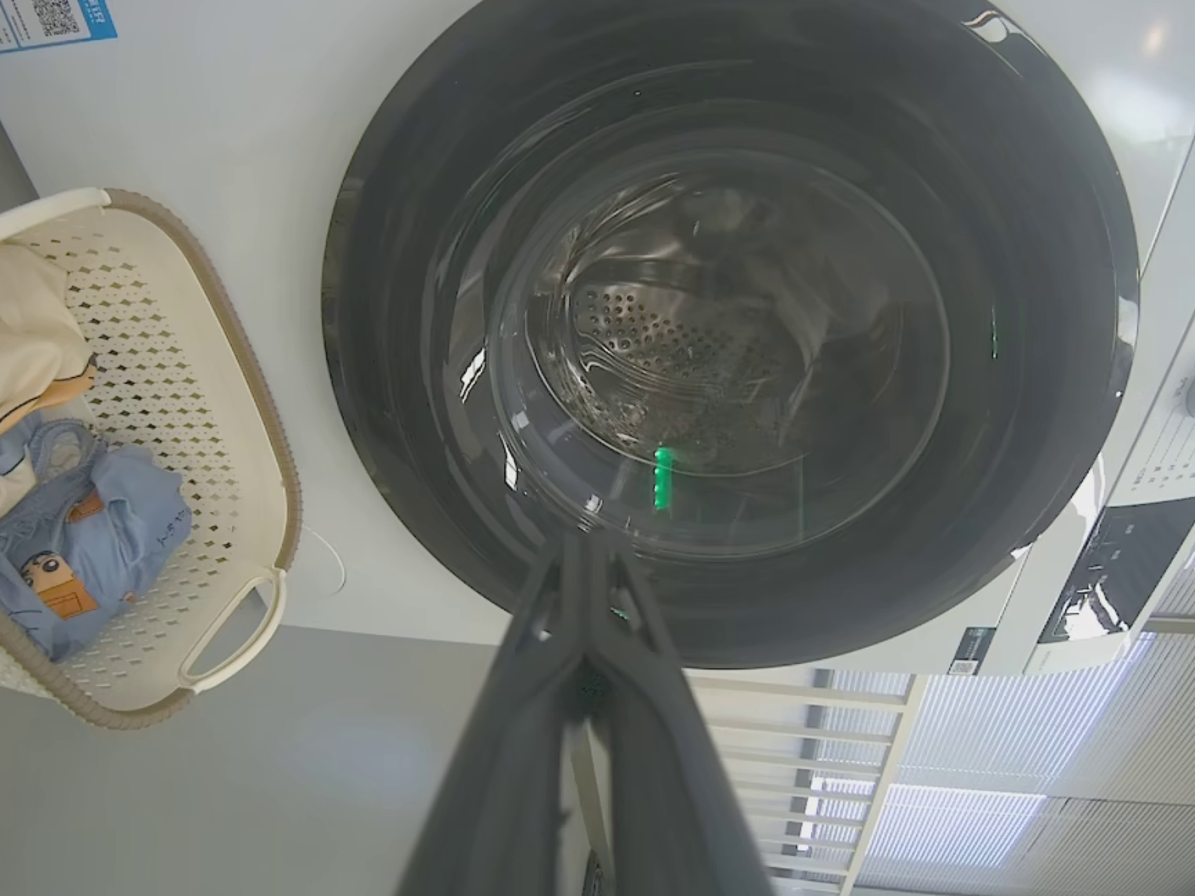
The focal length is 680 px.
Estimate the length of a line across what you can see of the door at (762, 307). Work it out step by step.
Actual size ≈ 44.1 cm
Opposite edges: (322, 307), (1116, 307)
Size in the image = 1116 - 322 = 794 px
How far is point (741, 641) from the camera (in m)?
0.50
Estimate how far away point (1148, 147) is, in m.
0.33
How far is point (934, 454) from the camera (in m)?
0.43
